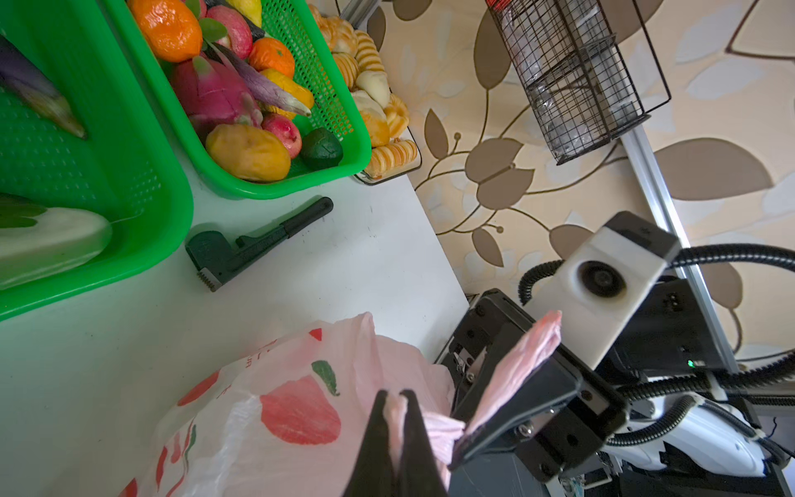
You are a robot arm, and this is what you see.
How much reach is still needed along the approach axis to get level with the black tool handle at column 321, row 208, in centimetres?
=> 38.4
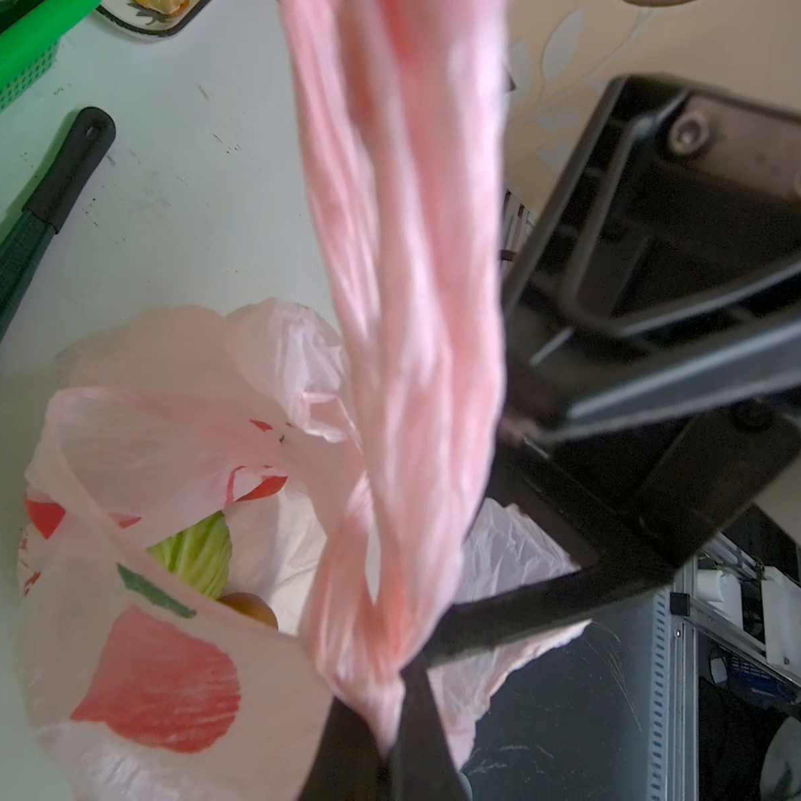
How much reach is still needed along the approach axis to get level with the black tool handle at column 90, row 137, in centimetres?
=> 34.1
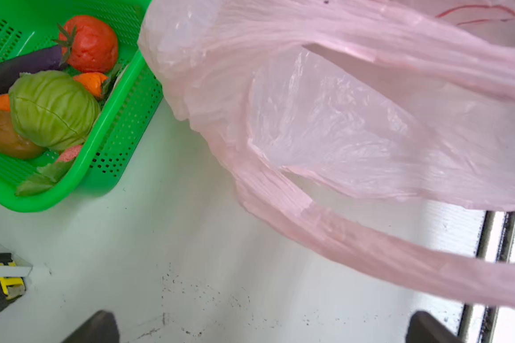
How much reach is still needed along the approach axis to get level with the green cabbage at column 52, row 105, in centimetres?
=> 26.7
